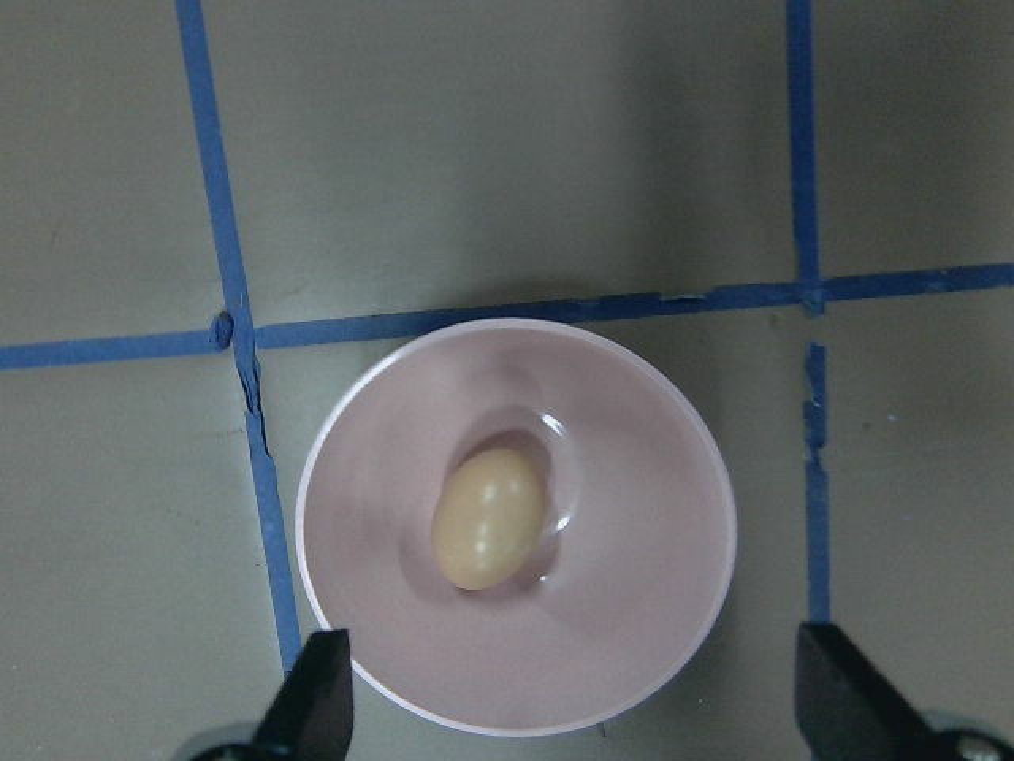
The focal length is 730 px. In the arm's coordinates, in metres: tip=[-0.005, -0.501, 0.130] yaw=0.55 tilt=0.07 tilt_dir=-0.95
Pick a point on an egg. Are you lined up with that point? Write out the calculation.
Egg: at (491, 508)
Going straight down, the gripper lands at: (542, 481)
Gap right in the picture ≈ -0.019 m
Gap up in the picture ≈ -0.006 m
Picture right, in the arm's axes = (cos(yaw), sin(yaw)) = (cos(0.55), sin(0.55)) = (0.853, 0.523)
Picture up, in the arm's axes = (-sin(yaw), cos(yaw)) = (-0.523, 0.853)
Move = gap right × picture right + gap up × picture up = -0.019 × (0.853, 0.523) + (-0.006) × (-0.523, 0.853) = (-0.013, -0.015) m
Goal = tip + move = (-0.005, -0.501) + (-0.013, -0.015) = (-0.018, -0.516) m
Distance to move = √((-0.013)² + (-0.015)²) = 0.01985 m
Lined up (within 0.02 m)? 0.01985 < 0.02, so yes
